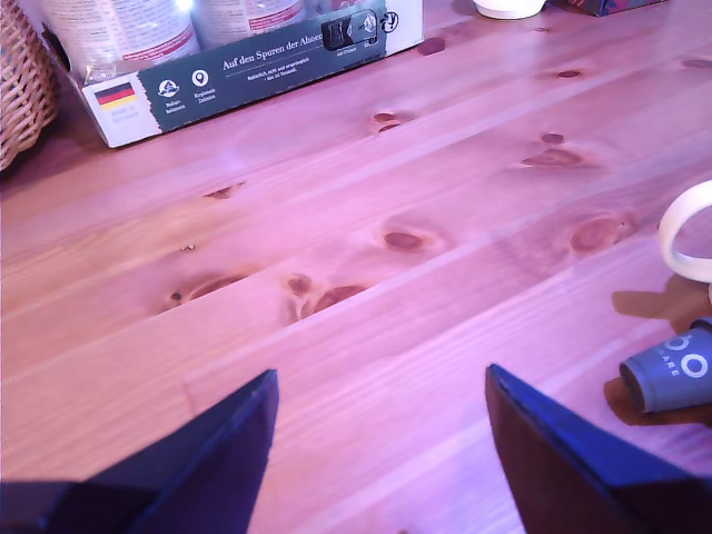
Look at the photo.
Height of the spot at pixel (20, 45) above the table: 8.2 centimeters
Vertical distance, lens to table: 20.5 centimeters
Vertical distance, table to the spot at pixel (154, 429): 0.0 centimeters
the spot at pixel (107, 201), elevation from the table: 0.0 centimeters
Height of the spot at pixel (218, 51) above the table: 5.3 centimeters
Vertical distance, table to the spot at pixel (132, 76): 5.5 centimeters
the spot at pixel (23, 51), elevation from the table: 7.8 centimeters
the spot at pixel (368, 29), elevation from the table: 3.3 centimeters
